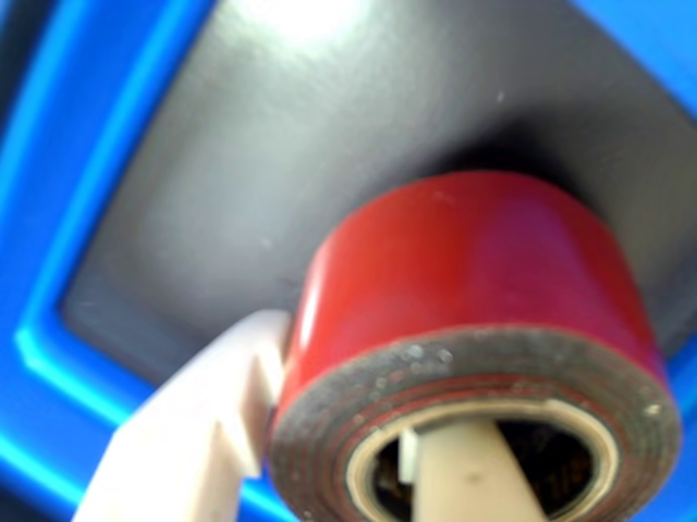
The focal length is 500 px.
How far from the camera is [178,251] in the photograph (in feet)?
0.470

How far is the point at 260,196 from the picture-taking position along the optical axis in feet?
0.438

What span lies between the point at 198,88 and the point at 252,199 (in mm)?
34

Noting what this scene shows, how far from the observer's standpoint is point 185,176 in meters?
0.132

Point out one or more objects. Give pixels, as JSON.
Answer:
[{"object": "blue box", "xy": [66, 216]}, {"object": "red roll", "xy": [468, 261]}]

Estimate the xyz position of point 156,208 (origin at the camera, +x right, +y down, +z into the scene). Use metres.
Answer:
(-0.053, -0.011, 0.137)

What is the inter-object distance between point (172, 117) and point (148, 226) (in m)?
0.035

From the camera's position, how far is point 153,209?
137 millimetres

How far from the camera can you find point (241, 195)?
0.438ft

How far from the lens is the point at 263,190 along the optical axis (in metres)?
0.133

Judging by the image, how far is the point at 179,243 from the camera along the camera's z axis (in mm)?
142

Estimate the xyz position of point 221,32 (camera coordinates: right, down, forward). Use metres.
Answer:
(-0.029, -0.054, 0.113)

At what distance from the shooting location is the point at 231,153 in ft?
0.419
